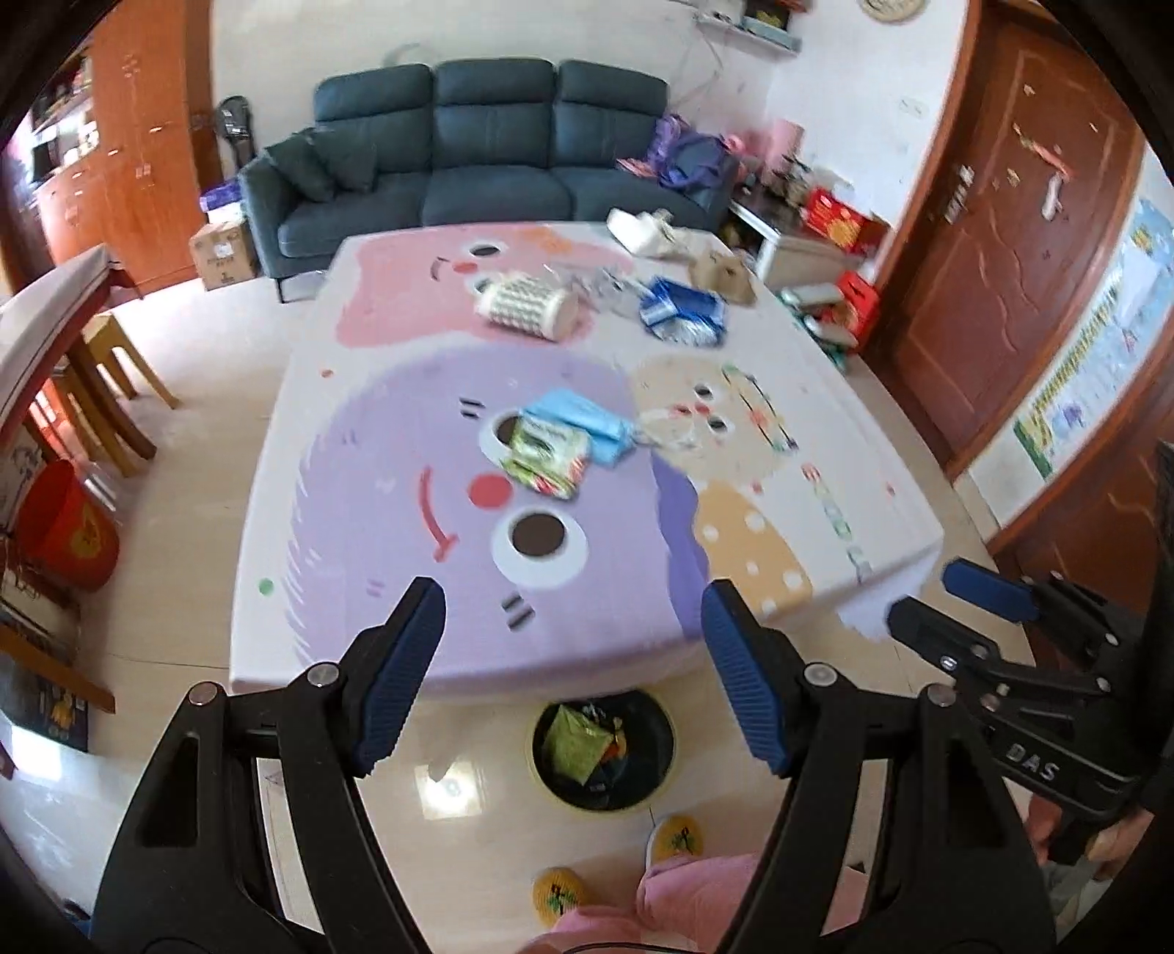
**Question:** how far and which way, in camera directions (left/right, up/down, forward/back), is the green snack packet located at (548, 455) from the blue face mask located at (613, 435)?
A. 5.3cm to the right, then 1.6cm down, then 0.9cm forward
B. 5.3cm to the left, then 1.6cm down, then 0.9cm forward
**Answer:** B

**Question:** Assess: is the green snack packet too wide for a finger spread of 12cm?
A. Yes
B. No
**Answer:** B

